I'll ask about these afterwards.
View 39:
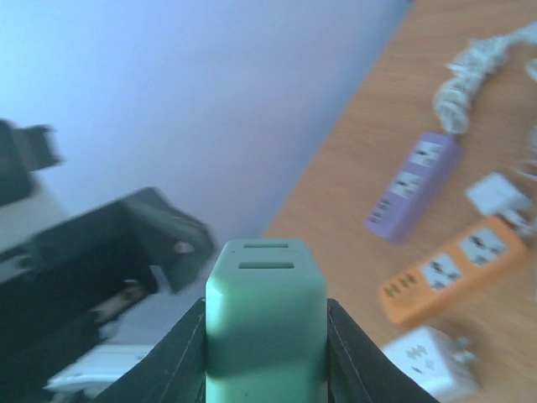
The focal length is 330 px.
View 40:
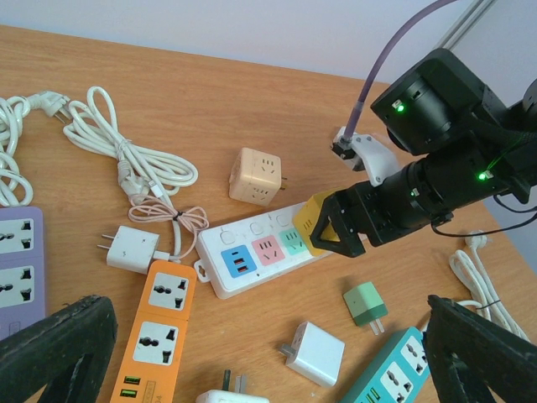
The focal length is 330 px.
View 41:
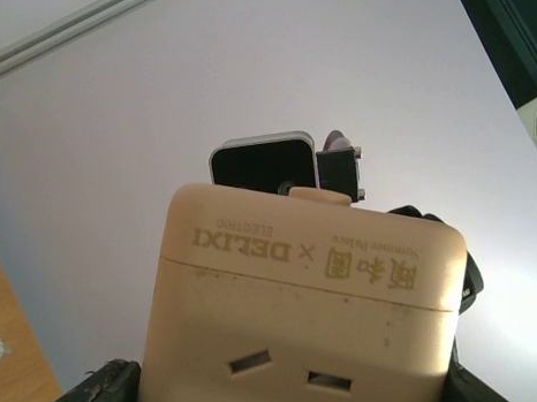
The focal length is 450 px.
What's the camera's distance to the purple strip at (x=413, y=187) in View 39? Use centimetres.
43.4
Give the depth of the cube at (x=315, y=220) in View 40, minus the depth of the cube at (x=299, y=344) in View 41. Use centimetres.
32.3
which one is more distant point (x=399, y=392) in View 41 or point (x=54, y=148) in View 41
point (x=54, y=148) in View 41
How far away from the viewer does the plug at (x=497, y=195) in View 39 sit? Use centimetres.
35.1
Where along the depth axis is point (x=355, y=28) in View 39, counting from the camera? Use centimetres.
68.9
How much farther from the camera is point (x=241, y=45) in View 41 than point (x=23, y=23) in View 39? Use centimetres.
34.3
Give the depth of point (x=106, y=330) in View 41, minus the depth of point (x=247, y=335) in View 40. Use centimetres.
40.5
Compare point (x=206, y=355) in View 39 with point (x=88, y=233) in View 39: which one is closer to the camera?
point (x=206, y=355) in View 39
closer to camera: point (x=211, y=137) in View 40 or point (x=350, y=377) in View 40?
point (x=350, y=377) in View 40
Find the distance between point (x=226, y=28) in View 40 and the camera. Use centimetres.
60.1
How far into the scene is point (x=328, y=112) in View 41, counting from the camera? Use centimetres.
80.9
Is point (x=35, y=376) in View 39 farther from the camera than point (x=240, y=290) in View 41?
Yes
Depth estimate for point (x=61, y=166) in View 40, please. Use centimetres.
38.9
